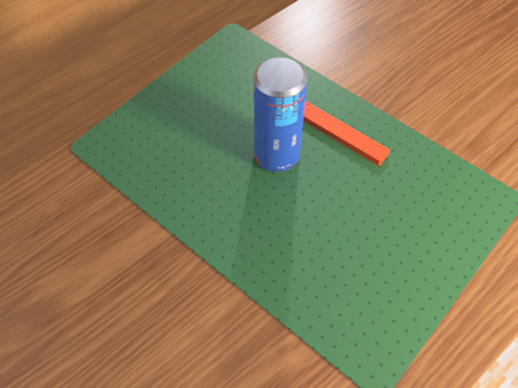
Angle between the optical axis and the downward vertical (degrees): 32
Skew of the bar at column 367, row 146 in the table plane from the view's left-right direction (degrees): 39
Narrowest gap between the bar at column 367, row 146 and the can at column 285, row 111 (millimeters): 35
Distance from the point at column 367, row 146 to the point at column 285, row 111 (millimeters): 144
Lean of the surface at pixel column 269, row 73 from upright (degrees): 90
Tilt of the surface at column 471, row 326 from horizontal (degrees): 0
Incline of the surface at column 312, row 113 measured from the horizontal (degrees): 0
